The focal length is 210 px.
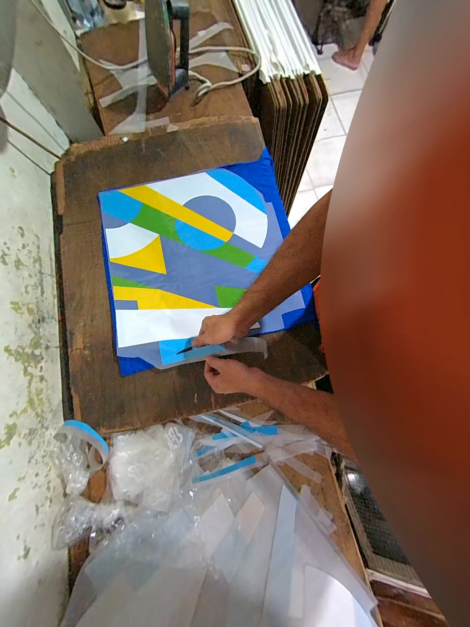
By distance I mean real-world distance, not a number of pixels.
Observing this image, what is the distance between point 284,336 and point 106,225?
55.6cm

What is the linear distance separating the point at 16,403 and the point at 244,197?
70.9 cm

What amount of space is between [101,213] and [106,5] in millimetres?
717

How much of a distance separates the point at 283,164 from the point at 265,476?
1077 millimetres

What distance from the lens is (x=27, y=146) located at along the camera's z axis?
595mm

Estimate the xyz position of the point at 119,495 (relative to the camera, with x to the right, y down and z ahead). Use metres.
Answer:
(-0.255, 0.401, 0.453)

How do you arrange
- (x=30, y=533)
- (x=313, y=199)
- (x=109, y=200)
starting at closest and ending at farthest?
(x=30, y=533) < (x=109, y=200) < (x=313, y=199)

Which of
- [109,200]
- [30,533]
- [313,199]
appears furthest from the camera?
[313,199]

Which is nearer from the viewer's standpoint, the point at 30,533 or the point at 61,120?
the point at 30,533

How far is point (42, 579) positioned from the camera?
0.38 meters

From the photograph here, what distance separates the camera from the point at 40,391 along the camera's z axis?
469 millimetres

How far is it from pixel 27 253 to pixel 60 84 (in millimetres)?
612

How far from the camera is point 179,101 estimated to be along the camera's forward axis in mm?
635

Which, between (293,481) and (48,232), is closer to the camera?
(293,481)

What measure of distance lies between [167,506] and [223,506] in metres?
0.12

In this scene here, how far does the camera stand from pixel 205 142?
617 millimetres

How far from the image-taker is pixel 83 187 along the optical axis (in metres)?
0.59

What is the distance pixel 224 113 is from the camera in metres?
0.64

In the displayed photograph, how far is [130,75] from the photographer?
641 mm

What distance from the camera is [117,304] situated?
0.51 m

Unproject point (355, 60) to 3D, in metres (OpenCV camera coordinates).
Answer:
(1.013, -2.126, 1.729)

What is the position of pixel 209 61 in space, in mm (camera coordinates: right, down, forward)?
(-84, -812, 661)
